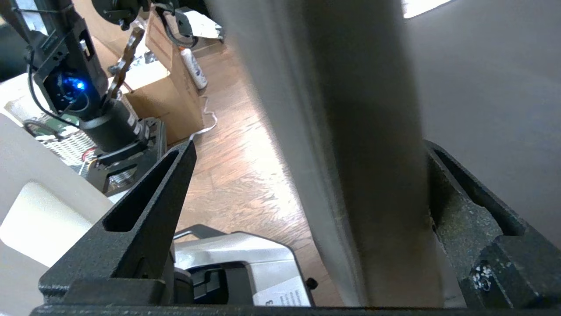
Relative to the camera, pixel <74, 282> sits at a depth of six centimetres.
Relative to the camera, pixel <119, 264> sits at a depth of seven centimetres.
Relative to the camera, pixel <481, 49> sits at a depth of thirty-three centimetres.
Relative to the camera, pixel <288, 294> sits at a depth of fifty-three centimetres.
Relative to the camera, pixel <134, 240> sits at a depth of seven centimetres.
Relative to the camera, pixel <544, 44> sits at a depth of thirty centimetres.
